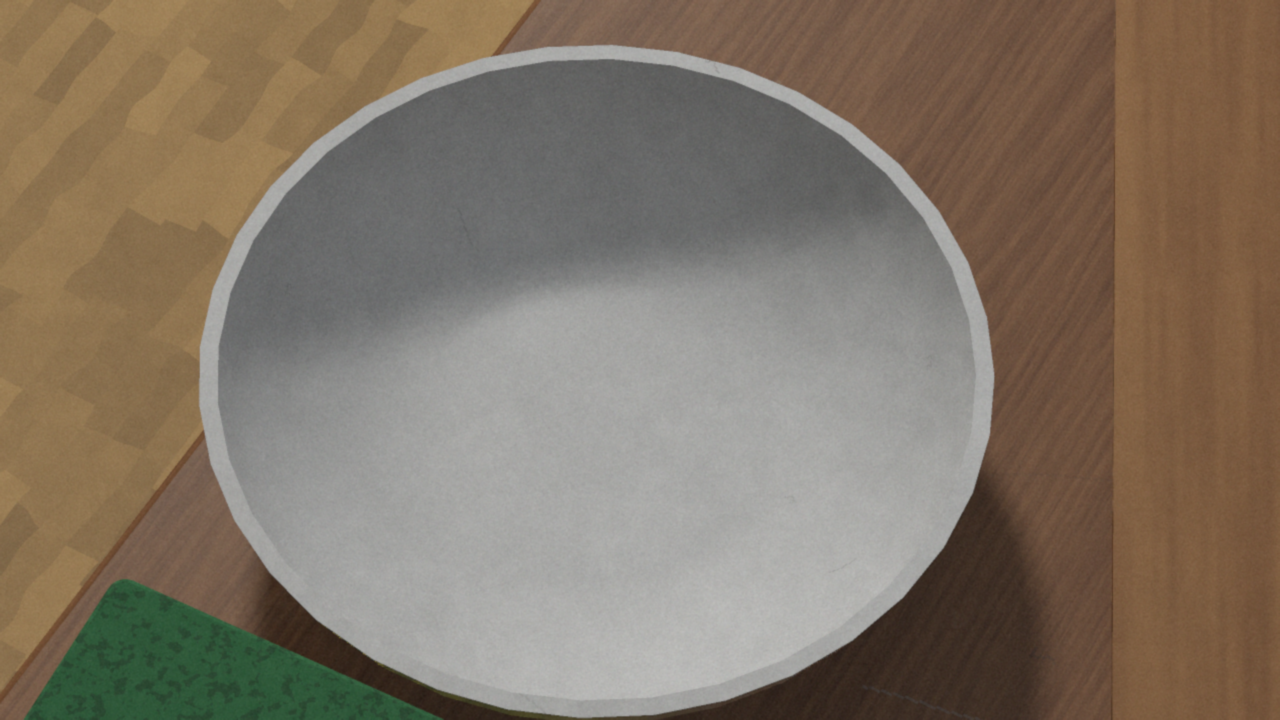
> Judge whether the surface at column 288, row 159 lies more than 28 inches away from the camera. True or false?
true
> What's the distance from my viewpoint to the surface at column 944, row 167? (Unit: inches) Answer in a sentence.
Relative to the camera, the surface at column 944, row 167 sits at a depth of 25.3 inches.
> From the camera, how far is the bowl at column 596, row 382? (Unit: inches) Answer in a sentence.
The bowl at column 596, row 382 has a depth from the camera of 24.1 inches.
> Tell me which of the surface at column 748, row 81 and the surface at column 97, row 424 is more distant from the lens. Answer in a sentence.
Between the surface at column 748, row 81 and the surface at column 97, row 424, the more distant from the lens is the surface at column 97, row 424.
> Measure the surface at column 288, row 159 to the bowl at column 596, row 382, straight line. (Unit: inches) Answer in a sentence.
The Euclidean distance from the surface at column 288, row 159 to the bowl at column 596, row 382 measures 38.7 inches.
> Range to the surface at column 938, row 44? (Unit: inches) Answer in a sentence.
From the lens, the surface at column 938, row 44 is about 25.9 inches away.
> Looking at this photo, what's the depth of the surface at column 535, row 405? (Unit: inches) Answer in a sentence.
The distance between the lens and the surface at column 535, row 405 is 24.0 inches.
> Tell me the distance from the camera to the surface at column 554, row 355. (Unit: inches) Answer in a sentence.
In camera coordinates, the surface at column 554, row 355 has a depth of 24.2 inches.
